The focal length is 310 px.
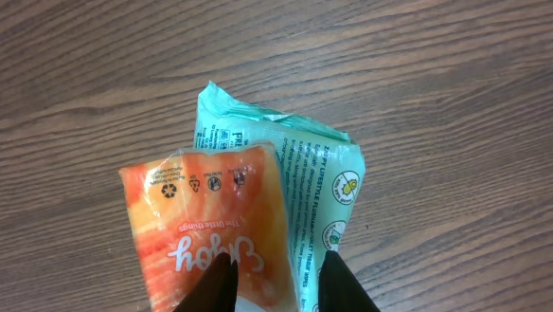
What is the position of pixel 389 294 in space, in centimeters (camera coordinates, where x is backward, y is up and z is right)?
(-23.1, -10.5, 8.6)

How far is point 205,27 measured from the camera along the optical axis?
228 mm

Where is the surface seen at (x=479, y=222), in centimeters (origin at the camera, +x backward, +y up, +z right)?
(-22.8, -4.9, 15.1)

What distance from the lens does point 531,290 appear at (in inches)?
8.99

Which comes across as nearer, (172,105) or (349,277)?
(349,277)

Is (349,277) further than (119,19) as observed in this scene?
No

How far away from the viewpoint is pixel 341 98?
0.227 m

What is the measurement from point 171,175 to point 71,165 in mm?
184

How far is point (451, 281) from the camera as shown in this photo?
0.230m

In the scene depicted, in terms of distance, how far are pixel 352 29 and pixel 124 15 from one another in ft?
0.559

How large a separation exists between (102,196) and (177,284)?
16.8cm

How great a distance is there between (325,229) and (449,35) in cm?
19.1

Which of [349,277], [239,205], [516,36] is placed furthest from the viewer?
[516,36]

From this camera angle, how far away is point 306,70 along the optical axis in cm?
22.7

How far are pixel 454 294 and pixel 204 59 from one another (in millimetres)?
258

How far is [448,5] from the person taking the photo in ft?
0.733

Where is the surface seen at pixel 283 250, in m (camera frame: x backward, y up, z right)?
(-0.099, -0.031, 0.002)

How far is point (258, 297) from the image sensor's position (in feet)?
0.325

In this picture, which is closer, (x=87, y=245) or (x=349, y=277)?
(x=349, y=277)

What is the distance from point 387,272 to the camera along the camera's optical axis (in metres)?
0.231

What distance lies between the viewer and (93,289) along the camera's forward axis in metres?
0.237

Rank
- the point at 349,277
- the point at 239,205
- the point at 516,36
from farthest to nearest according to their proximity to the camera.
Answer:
the point at 516,36, the point at 239,205, the point at 349,277
